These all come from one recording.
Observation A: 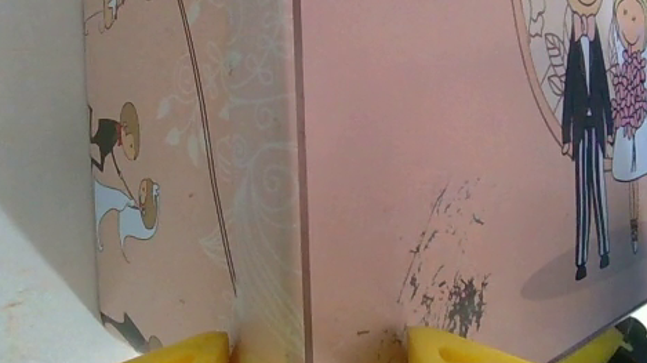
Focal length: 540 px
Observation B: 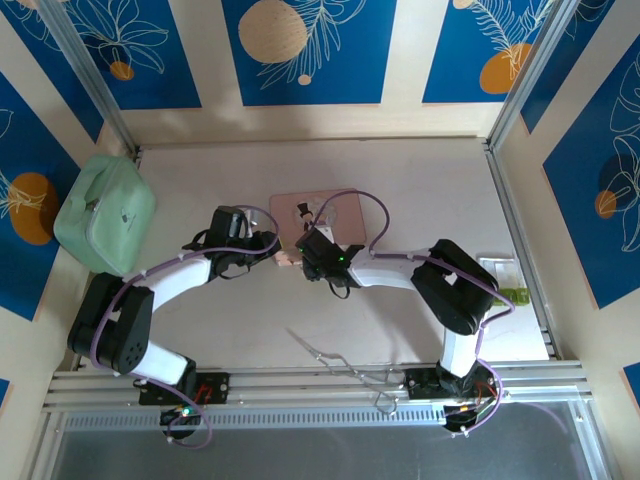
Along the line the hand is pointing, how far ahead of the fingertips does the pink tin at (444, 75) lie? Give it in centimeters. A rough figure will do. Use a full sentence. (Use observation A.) The remaining forward travel before the fingers are even with the pink tin at (444, 75) is 3 centimetres.
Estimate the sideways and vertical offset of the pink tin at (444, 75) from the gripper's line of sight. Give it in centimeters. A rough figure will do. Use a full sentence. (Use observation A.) For the TCP to aim directly at the pink tin at (444, 75), the required in-plane correction is 2 centimetres right and 4 centimetres up.
